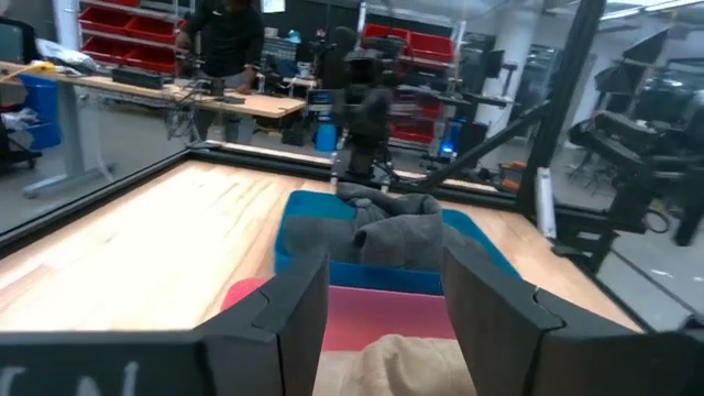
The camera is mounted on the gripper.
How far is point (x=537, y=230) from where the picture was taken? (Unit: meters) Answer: About 0.73 m
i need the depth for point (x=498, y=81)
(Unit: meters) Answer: About 4.10 m
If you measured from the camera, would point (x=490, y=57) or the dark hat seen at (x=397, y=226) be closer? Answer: The dark hat seen at (x=397, y=226)
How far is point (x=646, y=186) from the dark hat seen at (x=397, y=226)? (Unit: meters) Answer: About 0.67 m
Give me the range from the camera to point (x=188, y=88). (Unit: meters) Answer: About 2.14 m
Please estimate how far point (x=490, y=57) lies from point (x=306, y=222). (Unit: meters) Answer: About 4.30 m
